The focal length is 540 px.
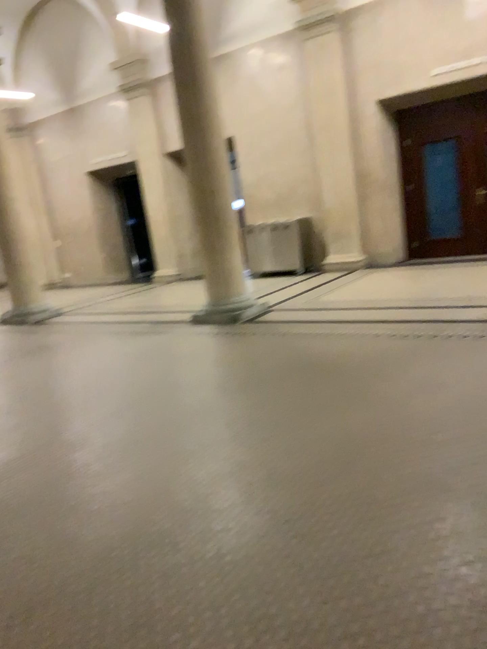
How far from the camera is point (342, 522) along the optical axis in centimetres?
229

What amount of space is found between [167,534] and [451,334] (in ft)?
11.1

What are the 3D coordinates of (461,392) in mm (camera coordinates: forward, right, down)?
(3518, 1427, 492)

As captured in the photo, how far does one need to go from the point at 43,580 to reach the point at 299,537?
1.06 meters

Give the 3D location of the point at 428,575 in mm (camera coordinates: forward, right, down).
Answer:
(1906, 657, 911)

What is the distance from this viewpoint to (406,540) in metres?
2.12

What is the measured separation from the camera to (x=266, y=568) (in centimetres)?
207

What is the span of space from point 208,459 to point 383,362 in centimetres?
189

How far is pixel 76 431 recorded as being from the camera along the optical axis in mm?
3820

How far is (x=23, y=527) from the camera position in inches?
104

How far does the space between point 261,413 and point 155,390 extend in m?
1.20

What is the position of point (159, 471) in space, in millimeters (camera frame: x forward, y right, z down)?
(3008, -459, 858)

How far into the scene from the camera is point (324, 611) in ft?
5.94

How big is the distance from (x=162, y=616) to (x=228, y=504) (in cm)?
72

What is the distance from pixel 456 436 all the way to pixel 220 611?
1.67m

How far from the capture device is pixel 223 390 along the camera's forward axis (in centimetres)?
427

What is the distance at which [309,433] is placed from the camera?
323 cm

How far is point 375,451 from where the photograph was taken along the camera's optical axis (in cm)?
288
